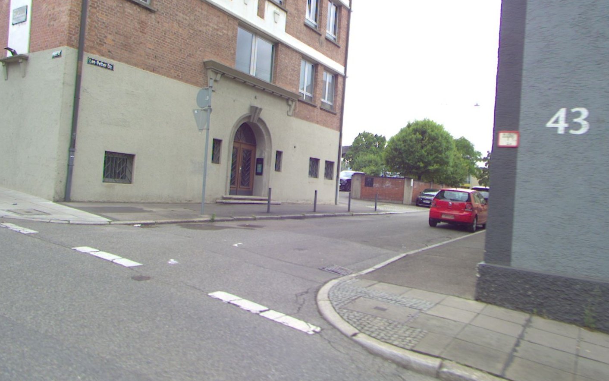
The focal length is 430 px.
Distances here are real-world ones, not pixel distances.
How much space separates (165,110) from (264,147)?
541 centimetres

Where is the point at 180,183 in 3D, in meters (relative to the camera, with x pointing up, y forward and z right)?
(0.24, 14.99, -4.25)

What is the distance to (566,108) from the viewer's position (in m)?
5.00

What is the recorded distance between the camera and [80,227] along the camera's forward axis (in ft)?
29.8

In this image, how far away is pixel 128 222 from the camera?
33.6 feet

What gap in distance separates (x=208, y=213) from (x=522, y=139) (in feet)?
32.2

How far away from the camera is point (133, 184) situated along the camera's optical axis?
13.6 metres

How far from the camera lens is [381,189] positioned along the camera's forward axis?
31631 mm

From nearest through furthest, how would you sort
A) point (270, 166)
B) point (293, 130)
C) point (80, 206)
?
1. point (80, 206)
2. point (270, 166)
3. point (293, 130)

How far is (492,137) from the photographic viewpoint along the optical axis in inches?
213

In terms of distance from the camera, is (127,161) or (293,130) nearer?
(127,161)

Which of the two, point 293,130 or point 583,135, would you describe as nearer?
point 583,135

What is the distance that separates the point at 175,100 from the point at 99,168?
341 cm

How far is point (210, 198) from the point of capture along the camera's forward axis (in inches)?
637

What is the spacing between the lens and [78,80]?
38.9 ft

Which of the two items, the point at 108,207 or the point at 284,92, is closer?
the point at 108,207

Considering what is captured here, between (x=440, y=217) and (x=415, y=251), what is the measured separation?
253 inches

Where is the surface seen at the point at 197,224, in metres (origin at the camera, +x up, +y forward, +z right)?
(-0.87, 11.57, -2.83)

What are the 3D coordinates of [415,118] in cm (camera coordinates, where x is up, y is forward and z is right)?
(608, 3670, 974)

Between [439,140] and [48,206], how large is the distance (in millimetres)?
30607

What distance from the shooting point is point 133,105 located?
1340 cm

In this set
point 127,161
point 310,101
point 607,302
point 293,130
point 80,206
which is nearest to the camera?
point 607,302

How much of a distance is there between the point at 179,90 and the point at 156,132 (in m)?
1.67
